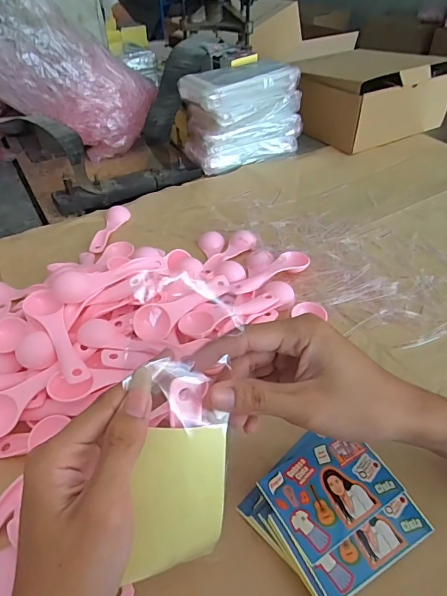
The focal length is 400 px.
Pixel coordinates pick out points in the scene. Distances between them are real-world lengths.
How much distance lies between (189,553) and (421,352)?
28.6 cm

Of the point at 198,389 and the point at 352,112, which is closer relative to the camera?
the point at 198,389

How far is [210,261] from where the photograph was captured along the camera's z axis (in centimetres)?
47.7

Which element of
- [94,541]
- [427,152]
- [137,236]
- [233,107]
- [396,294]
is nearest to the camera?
[94,541]

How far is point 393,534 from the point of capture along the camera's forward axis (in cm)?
26.9

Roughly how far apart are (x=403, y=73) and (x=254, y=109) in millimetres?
280

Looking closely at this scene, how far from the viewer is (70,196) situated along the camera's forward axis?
0.605 metres

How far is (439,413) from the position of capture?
9.79 inches

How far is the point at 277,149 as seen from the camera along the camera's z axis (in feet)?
2.401

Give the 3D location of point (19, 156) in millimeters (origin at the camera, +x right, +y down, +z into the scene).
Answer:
(-407, -281, 795)

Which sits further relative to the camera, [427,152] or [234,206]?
[427,152]

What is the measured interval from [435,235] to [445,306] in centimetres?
13.8

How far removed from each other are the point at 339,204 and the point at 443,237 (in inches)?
5.83

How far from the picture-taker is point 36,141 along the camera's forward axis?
0.818 m

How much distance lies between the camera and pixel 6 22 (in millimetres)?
562

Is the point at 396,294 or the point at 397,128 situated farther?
the point at 397,128

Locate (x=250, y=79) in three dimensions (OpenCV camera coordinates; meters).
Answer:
(0.044, -0.350, 0.640)

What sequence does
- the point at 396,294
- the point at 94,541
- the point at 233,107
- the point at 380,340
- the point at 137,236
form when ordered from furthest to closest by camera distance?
the point at 233,107 > the point at 137,236 > the point at 396,294 > the point at 380,340 > the point at 94,541

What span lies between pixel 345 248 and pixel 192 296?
0.714 feet

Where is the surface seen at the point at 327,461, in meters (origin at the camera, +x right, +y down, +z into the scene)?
(0.078, 0.123, 0.299)

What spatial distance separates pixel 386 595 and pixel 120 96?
73.7 cm

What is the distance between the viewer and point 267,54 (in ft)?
3.693

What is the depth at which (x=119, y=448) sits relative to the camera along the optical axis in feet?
0.643
